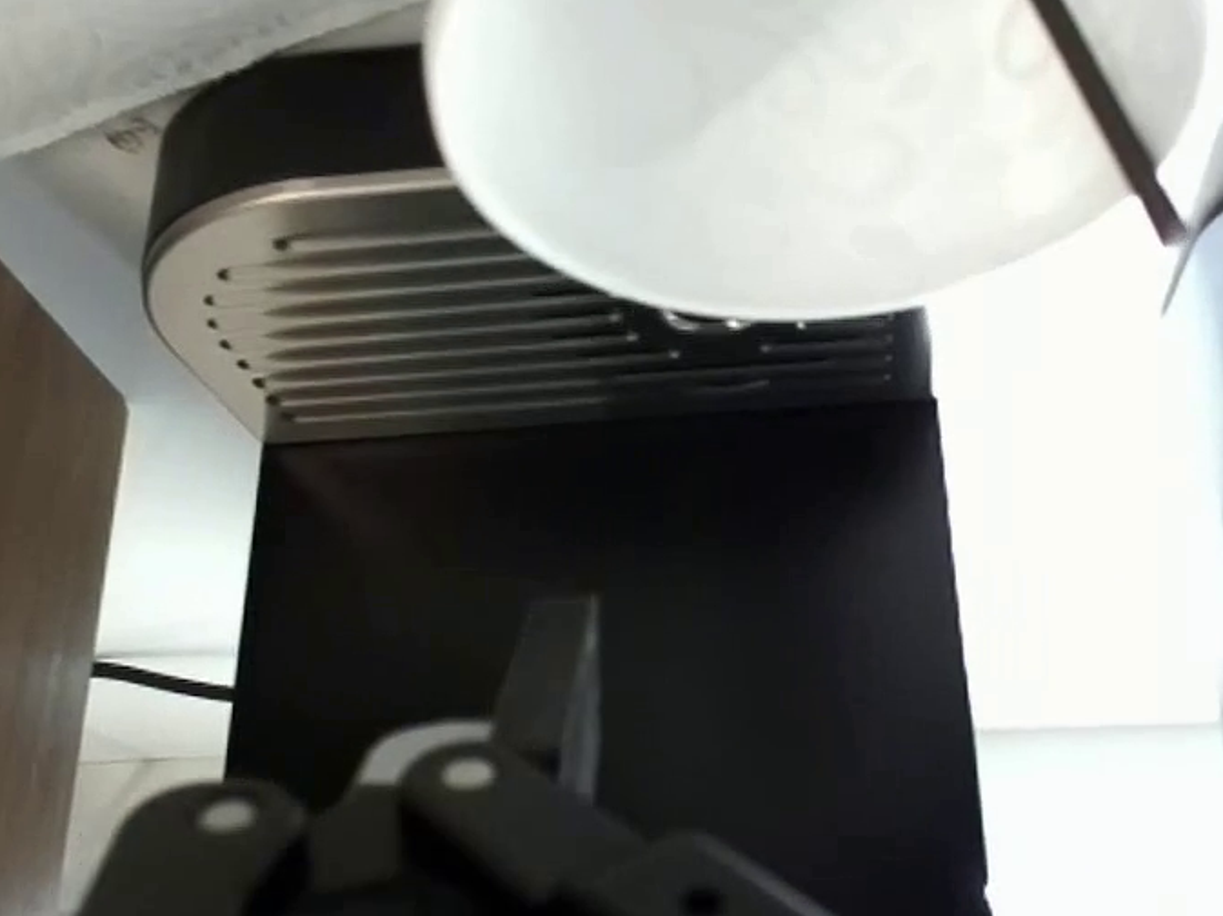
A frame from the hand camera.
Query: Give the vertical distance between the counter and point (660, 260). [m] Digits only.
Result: 0.105
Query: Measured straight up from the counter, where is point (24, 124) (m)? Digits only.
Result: 0.000
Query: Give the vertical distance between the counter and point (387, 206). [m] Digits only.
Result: 0.032
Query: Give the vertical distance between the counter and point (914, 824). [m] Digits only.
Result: 0.153
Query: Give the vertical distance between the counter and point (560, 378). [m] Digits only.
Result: 0.033
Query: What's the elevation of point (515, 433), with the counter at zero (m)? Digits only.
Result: 0.034
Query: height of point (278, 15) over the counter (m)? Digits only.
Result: 0.000
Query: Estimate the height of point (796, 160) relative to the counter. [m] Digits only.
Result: 0.087
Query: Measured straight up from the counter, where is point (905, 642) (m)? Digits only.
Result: 0.105
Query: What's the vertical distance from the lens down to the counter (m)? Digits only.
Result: 0.207
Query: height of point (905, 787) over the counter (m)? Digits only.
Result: 0.144
